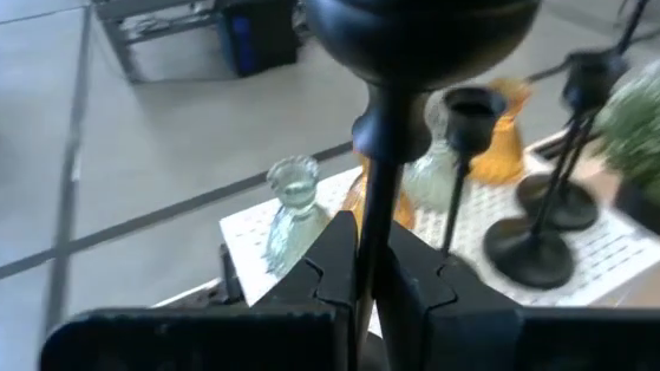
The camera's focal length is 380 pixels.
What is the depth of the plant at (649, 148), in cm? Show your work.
Actual size ≈ 13.5 cm
Edges: (649, 67), (649, 197)
Size in the image = 197 − 67 = 130 px
Depth = focal length × actual size / size in the image = 380 × 13.5 / 130 = 39.5 cm
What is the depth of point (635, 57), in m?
2.130
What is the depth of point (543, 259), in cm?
28.3
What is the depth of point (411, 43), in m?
0.055
